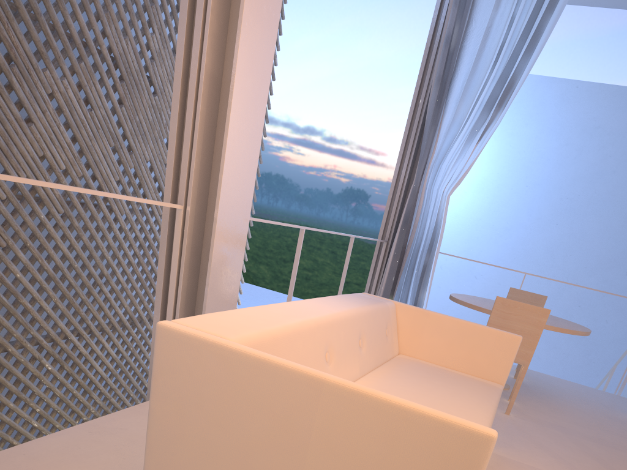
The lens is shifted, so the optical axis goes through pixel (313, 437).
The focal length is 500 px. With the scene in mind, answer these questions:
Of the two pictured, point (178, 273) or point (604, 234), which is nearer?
point (178, 273)

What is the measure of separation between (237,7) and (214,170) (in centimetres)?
32

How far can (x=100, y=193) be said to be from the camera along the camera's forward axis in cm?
99

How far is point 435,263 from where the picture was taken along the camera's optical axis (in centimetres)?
280

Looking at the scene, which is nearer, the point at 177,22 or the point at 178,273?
the point at 178,273

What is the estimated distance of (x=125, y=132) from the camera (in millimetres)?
3006

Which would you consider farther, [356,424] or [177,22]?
[177,22]

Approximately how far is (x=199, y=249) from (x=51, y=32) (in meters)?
1.99

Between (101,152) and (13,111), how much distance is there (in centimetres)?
61

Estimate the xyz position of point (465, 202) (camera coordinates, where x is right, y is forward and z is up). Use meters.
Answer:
(2.47, 8.16, 3.80)

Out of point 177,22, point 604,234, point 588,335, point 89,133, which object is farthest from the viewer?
point 604,234

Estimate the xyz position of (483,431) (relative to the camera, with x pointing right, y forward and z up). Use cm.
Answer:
(20, 59, 1)

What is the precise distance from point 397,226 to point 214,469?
8.20ft

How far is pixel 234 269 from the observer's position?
1.33 metres

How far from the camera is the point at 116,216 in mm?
3160

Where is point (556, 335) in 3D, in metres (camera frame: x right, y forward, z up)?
(3.97, 8.21, 1.66)

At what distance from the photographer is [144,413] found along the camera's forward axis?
1.26 metres

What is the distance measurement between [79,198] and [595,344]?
7777 millimetres

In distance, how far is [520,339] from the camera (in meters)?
1.42

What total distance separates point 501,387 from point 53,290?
262 centimetres

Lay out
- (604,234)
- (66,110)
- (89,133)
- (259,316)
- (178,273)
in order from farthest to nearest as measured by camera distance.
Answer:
1. (604,234)
2. (89,133)
3. (66,110)
4. (178,273)
5. (259,316)

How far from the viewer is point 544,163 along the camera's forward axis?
299 inches

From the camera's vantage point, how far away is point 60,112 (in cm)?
260
